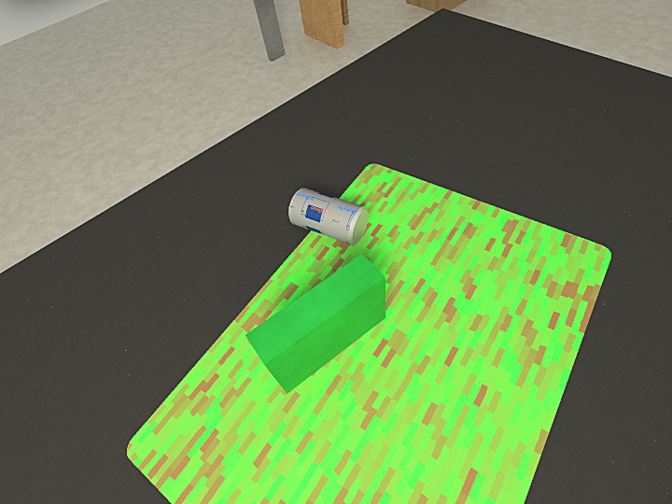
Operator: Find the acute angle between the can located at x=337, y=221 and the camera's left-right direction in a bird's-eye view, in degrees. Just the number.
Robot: 28
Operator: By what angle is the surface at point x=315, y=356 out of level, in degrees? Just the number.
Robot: 90
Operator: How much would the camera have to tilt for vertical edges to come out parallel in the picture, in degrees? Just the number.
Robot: 54
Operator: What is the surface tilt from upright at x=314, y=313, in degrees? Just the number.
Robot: 90
